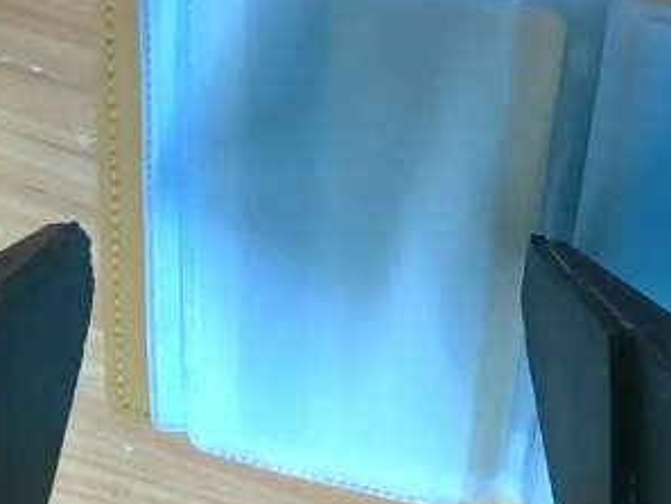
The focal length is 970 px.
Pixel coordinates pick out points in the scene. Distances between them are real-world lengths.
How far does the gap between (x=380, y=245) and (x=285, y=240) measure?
16 mm

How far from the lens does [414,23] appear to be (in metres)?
0.139

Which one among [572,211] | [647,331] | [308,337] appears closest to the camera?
[647,331]

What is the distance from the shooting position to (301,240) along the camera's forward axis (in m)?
0.163

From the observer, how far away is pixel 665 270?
0.141m

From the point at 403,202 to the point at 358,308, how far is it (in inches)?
0.84

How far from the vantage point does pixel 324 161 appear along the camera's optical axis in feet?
0.507

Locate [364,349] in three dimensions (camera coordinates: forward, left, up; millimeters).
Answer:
(168, -5, -16)

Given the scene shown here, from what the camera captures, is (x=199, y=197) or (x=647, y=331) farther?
(x=199, y=197)

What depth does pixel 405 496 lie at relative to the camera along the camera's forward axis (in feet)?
0.591

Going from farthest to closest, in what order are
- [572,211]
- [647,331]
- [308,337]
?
[308,337] → [572,211] → [647,331]

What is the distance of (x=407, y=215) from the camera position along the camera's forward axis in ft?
0.509

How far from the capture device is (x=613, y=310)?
0.108 meters

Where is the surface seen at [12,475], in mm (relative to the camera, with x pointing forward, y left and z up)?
(119, 38, -26)

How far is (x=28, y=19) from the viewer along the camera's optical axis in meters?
0.169

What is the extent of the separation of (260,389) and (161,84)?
5.8cm

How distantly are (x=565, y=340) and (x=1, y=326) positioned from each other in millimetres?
67

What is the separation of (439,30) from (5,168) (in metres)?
0.093

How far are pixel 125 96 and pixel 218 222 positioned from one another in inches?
1.14

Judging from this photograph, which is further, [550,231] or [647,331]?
[550,231]

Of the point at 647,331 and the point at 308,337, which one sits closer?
the point at 647,331

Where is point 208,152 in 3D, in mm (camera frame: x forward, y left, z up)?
(160, 21, 17)

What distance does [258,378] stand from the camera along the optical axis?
178 millimetres
